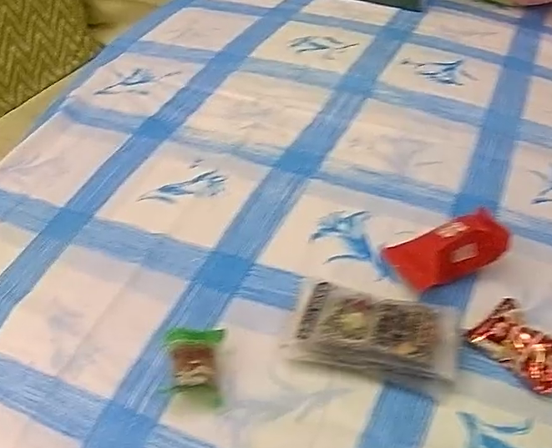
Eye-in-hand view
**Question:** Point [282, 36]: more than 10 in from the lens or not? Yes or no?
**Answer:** Yes.

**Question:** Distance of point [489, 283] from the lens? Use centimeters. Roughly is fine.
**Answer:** 34

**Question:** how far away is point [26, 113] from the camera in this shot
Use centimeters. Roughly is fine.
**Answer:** 116

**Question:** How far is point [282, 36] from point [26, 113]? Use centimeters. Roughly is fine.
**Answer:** 77

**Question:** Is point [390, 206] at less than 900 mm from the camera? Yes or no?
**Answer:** Yes.

